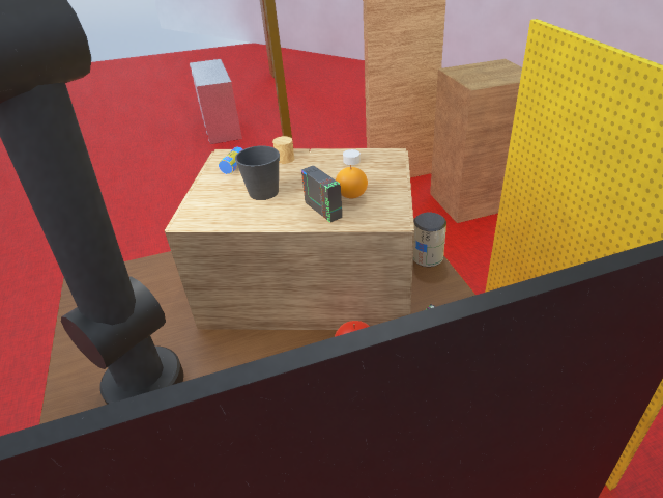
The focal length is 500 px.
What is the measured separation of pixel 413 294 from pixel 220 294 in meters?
0.408

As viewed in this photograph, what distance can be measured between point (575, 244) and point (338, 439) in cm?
101.0

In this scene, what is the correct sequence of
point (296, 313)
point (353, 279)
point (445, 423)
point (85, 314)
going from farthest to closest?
point (296, 313) > point (353, 279) > point (85, 314) > point (445, 423)

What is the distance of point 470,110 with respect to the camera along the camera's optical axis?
79.83 inches

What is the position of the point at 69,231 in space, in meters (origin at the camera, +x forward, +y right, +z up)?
(0.661, -0.331, 0.022)

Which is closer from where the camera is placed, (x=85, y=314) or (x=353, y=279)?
(x=85, y=314)

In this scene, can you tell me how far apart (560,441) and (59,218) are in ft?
2.295

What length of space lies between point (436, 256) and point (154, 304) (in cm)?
61.0

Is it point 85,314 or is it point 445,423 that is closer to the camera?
point 445,423

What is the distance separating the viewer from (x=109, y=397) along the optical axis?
34.83 inches

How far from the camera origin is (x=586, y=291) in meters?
0.447

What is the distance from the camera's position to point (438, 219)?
110.9 centimetres

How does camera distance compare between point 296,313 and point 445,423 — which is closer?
point 445,423

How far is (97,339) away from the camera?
0.773 meters

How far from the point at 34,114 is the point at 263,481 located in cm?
44.6

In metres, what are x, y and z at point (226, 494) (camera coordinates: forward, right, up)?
(0.450, -0.093, -0.218)

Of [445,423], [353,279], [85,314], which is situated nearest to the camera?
[445,423]

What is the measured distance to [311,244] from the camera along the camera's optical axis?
884mm

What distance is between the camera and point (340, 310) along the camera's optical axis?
3.215ft

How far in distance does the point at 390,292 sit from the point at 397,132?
1769 millimetres

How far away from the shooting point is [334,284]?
0.939 m

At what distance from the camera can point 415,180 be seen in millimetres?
2730

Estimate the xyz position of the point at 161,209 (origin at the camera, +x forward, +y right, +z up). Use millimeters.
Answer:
(2652, -876, 207)
